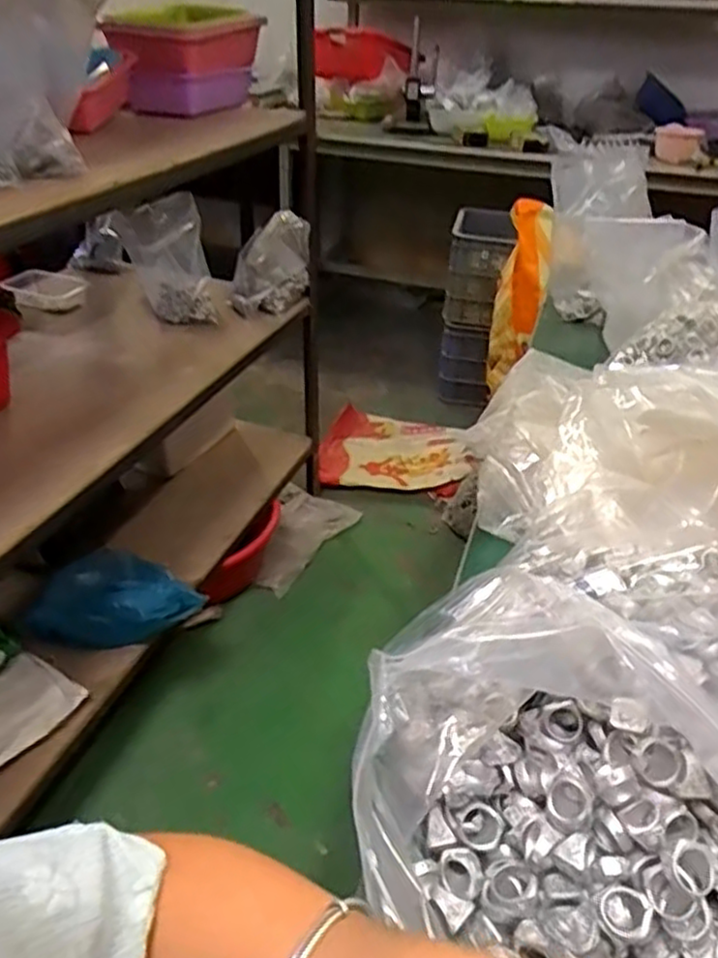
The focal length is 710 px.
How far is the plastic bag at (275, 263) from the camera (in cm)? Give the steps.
Edge pixels: (278, 210), (278, 315)
Real size ≈ 21.4 cm
Size in pixels = 315 − 210 = 105 px
Depth = focal length × real size / size in pixels = 710 × 21.4 / 105 = 144.7 cm
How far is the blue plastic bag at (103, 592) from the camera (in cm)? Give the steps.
Edge pixels: (22, 620), (205, 598)
Real size ≈ 32.8 cm
Size in pixels = √((205 − 22)² + (620 − 598)²) = 184 px
Depth = focal length × real size / size in pixels = 710 × 32.8 / 184 = 126.6 cm
